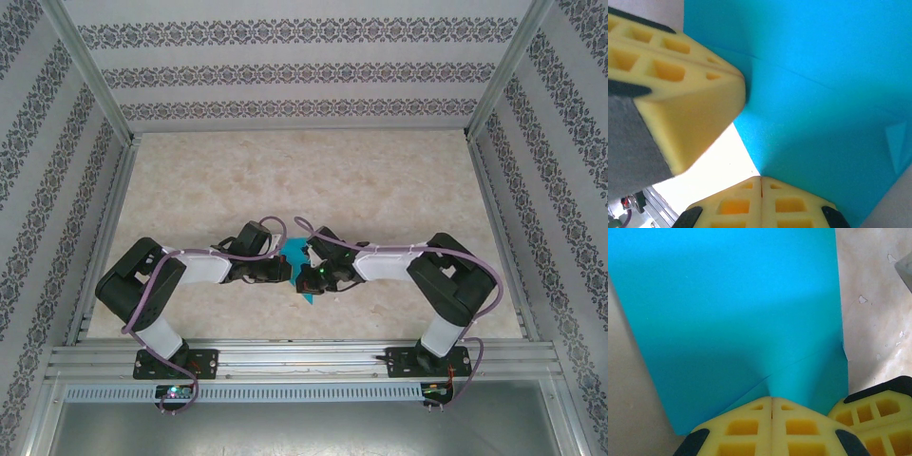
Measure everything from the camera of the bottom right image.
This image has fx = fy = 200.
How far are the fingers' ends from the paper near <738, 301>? 5.1 cm.
